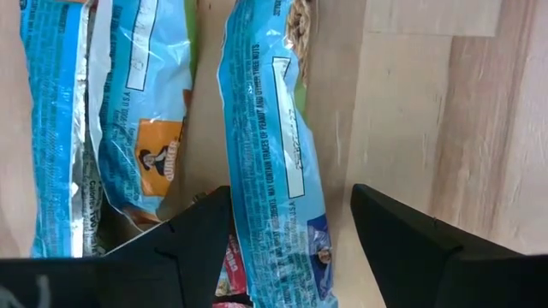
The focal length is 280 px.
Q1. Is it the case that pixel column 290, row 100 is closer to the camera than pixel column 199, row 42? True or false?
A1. True.

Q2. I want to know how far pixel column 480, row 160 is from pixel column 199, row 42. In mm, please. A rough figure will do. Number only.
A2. 111

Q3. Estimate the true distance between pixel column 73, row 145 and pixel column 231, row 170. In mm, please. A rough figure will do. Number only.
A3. 58

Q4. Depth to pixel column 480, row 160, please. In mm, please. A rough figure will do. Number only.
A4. 97

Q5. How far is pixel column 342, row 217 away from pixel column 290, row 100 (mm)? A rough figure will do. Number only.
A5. 52

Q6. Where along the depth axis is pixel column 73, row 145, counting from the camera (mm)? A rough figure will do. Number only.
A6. 98

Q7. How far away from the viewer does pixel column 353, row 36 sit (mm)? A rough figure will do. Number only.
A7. 98

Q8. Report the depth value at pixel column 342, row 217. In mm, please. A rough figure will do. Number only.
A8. 108

